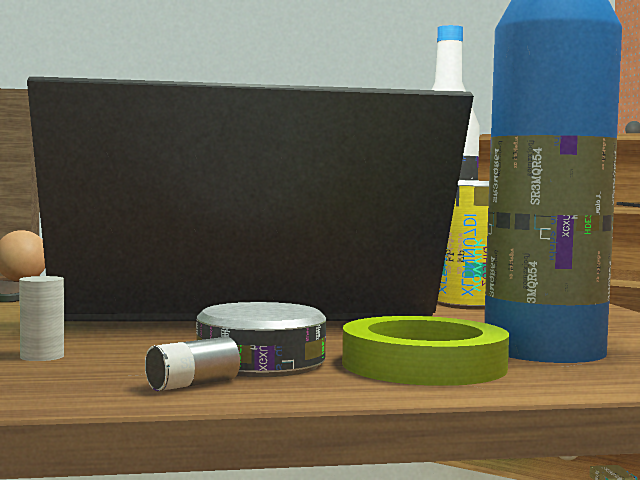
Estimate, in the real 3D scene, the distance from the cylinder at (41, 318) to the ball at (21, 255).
38.5cm
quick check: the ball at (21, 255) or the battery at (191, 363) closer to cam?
the battery
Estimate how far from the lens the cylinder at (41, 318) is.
55.7cm
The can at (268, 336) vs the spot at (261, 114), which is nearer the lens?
the can at (268, 336)
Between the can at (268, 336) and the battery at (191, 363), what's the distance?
5.5cm
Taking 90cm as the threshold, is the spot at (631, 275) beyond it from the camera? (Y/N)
Y
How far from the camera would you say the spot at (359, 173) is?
66.6cm
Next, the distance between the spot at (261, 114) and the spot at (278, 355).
19.7cm
